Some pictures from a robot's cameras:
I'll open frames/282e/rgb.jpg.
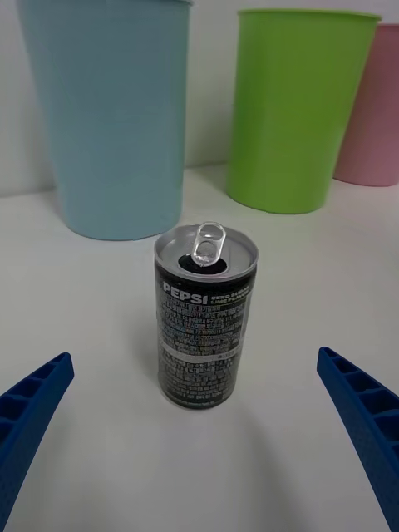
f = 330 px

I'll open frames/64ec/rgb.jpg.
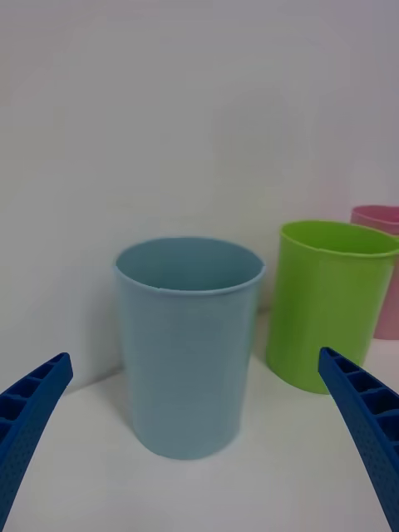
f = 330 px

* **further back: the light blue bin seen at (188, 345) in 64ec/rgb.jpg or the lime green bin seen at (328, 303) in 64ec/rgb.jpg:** the lime green bin
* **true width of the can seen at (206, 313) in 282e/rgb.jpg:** 0.049m
